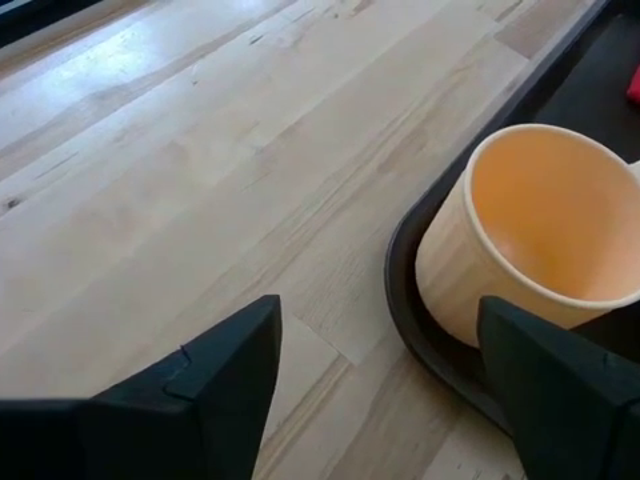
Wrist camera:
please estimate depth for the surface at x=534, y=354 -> That's 79 mm.
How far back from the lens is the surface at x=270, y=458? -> Close to 201 mm.
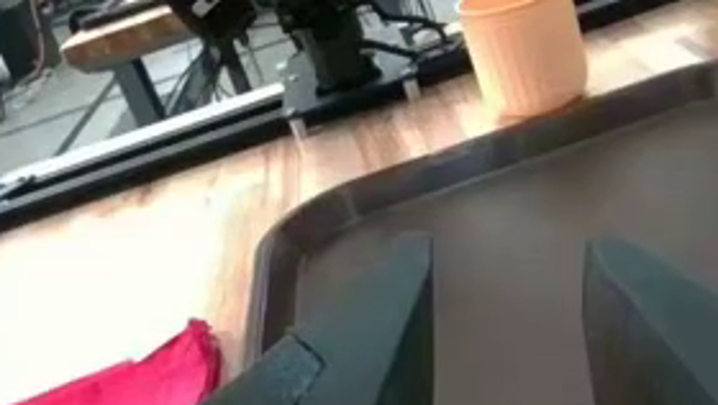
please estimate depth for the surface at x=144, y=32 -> That's 1693 mm.
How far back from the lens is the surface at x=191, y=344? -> Close to 450 mm.
